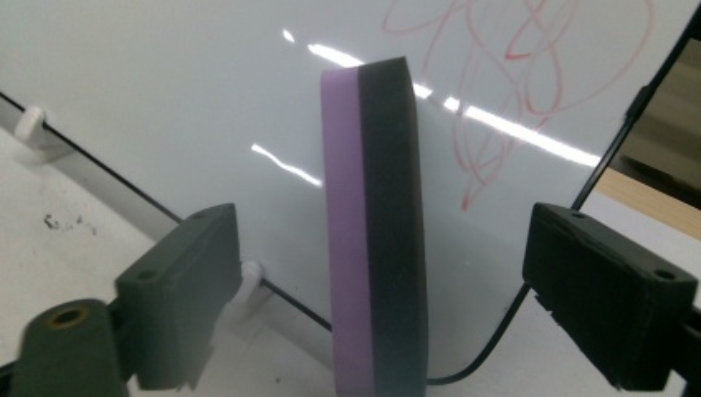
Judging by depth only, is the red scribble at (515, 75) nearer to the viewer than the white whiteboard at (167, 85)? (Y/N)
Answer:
Y.
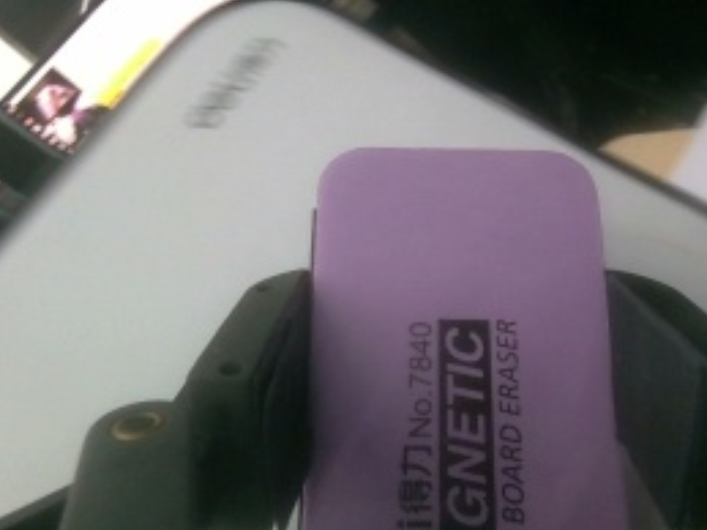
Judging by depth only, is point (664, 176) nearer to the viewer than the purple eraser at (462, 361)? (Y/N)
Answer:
N.
